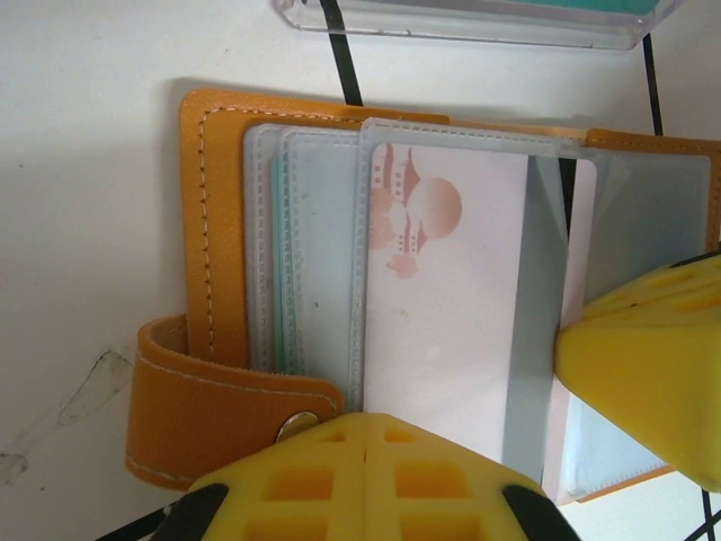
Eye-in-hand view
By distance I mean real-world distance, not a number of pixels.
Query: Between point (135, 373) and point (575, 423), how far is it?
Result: 10.7 cm
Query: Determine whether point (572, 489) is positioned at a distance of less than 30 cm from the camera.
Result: yes
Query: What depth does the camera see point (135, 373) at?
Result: 7.2 cm
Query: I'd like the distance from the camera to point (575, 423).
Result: 11.8 cm
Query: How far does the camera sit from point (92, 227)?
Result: 7.9 cm
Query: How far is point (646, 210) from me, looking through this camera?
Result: 11.9 cm
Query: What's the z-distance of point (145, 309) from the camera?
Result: 8.3 cm
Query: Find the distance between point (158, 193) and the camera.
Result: 8.3 cm
